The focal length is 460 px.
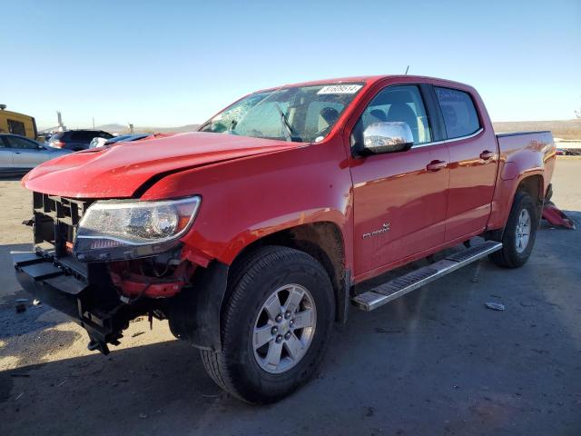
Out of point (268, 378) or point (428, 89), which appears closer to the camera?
point (268, 378)

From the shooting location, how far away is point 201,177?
2.32 meters

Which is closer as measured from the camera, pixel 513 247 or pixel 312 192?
pixel 312 192

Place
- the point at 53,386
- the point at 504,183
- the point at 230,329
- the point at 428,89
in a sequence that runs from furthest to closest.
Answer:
the point at 504,183
the point at 428,89
the point at 53,386
the point at 230,329

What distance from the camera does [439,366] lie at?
10.5 ft

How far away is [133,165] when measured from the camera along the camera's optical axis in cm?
250

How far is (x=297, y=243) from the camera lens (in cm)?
303

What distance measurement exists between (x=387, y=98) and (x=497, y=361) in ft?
6.96

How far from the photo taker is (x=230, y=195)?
94.0 inches

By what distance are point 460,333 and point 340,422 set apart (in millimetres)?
1595

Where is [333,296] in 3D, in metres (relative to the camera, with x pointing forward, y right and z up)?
(3.02, 0.29, -0.52)

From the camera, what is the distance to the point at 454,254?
443cm

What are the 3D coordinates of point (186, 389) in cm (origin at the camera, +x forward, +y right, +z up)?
(295, -67, -110)

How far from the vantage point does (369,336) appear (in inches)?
145

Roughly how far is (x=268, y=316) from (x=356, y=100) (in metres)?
1.65

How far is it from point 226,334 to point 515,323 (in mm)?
2711

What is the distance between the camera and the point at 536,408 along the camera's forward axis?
8.87 ft

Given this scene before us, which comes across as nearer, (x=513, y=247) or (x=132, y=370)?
(x=132, y=370)

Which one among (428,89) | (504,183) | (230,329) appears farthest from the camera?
(504,183)

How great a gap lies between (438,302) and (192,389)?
2534mm

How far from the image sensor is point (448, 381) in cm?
299

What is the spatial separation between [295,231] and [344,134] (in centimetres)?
75

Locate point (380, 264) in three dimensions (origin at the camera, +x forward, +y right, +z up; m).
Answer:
(3.42, 0.68, -0.35)
